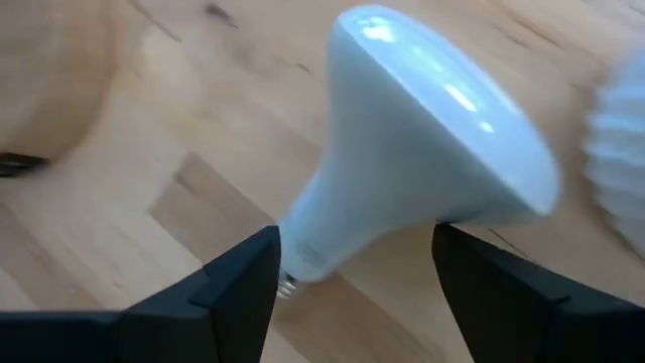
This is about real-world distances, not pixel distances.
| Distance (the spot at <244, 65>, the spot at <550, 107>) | 15.8 centimeters |
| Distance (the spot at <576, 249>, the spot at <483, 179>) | 10.7 centimeters |
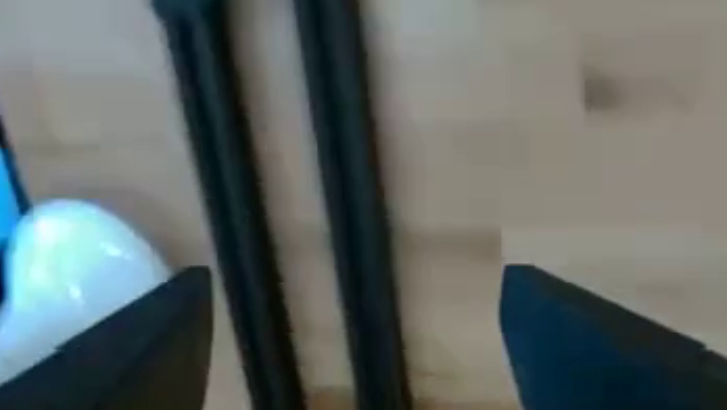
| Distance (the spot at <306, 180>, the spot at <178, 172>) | 6.3 centimeters |
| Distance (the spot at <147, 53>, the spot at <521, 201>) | 16.5 centimeters |
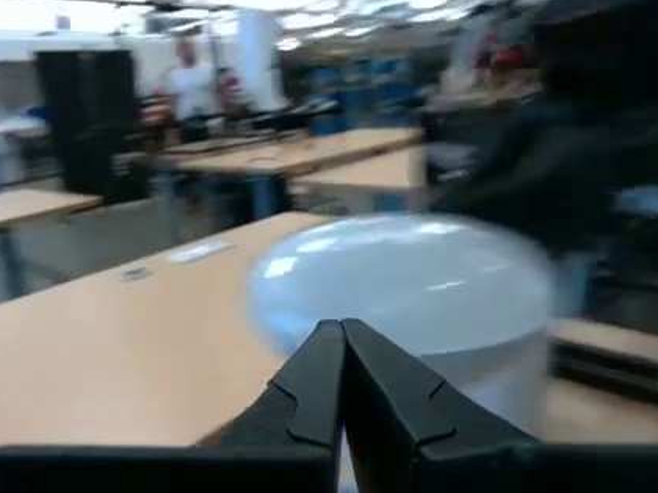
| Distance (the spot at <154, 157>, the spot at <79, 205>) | 113.1 centimeters |
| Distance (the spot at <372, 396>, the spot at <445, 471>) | 2.6 centimeters |
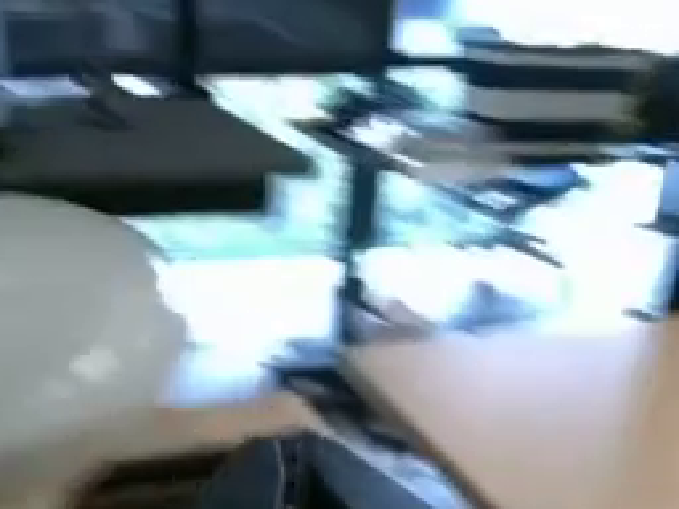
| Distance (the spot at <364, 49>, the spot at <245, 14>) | 49.8 centimeters |
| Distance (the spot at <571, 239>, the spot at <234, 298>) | 124.6 centimeters |
